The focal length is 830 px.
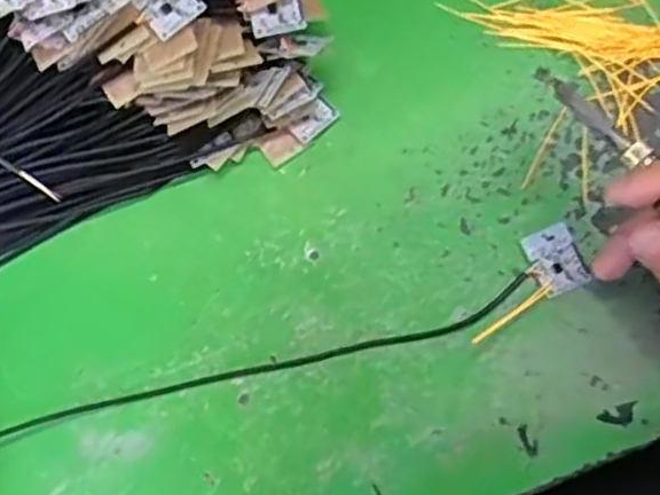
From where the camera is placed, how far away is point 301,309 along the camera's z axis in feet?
1.321

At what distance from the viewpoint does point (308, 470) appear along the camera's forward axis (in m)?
0.389

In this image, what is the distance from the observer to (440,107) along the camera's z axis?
1.398ft

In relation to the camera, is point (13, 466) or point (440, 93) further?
point (440, 93)

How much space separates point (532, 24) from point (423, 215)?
116 mm

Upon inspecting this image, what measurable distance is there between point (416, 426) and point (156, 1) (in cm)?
23.2

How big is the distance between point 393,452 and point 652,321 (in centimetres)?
14.0

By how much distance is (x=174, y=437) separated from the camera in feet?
1.280

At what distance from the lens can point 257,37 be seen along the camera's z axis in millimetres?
391

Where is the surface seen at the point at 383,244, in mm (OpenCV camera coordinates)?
(26, -1, 410)

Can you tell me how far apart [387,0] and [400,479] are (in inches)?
9.60

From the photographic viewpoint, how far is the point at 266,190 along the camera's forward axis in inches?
16.25

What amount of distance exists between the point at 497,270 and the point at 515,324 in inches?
1.09

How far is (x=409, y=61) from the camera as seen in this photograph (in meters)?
0.433

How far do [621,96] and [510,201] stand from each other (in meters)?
0.079

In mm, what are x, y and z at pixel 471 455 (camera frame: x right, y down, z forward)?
(67, 98, 393)

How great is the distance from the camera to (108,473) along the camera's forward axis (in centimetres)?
38.6

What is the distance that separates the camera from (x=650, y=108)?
0.423 metres

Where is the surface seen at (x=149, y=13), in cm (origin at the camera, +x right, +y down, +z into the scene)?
(-8.3, -10.8, 37.8)
